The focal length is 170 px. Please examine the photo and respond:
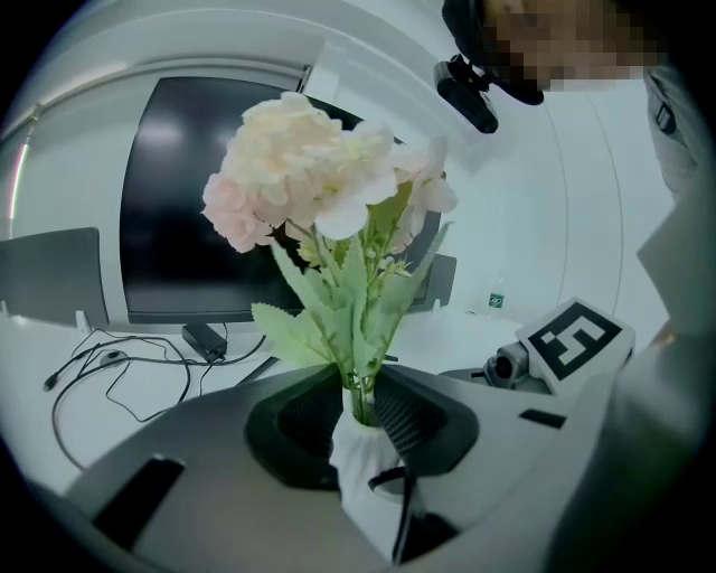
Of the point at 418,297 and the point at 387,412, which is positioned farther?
the point at 418,297

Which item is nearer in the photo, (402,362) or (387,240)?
(387,240)

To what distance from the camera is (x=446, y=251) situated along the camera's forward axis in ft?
2.530

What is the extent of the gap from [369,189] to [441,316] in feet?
2.248

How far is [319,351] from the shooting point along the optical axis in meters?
0.100

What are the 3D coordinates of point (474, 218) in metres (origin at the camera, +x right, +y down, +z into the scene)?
(0.704, -0.406, 0.868)

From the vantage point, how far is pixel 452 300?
0.864 m

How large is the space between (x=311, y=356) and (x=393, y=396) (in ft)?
0.181

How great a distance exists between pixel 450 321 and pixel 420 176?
2.106 ft

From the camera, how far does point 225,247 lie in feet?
0.607

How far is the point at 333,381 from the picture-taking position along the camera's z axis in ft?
0.269

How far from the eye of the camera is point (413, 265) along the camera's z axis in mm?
371

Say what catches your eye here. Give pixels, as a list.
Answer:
- green stems (360, 369)

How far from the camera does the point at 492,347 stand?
41.5cm

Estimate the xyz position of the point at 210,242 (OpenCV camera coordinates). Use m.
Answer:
(-0.190, -0.056, 0.173)

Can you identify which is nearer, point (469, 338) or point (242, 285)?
point (242, 285)

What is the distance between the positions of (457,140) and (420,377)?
3.917ft

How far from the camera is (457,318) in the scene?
0.637 m
